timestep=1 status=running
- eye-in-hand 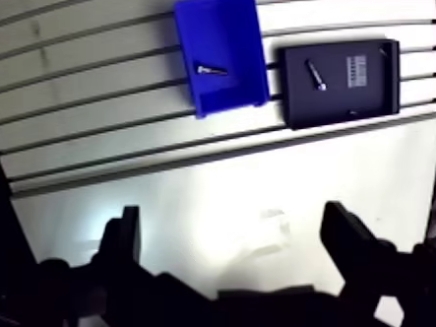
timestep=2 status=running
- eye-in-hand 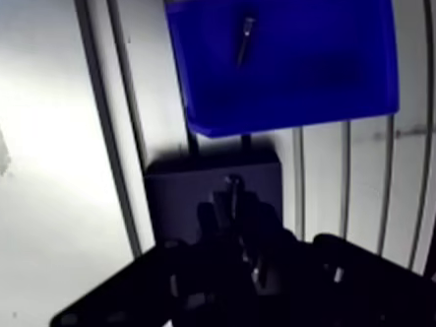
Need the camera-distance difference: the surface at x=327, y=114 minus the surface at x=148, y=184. Approximately -6.8 cm.
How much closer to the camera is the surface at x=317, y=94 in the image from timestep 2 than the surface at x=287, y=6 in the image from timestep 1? 21.8 cm.
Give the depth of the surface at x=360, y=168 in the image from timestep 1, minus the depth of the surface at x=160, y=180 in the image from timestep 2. 28.9 cm.
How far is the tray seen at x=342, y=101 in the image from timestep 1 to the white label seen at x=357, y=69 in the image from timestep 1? Approximately 5.8 cm.
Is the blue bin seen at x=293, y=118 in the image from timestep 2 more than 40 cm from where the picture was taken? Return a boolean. False
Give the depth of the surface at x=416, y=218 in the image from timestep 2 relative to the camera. Approximately 40.4 cm.
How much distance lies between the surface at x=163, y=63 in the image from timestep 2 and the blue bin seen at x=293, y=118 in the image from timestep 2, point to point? Approximately 12.9 cm.
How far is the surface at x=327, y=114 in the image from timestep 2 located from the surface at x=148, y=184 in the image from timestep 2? Approximately 17.2 cm.
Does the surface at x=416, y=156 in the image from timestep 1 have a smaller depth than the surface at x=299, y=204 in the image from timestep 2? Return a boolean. False
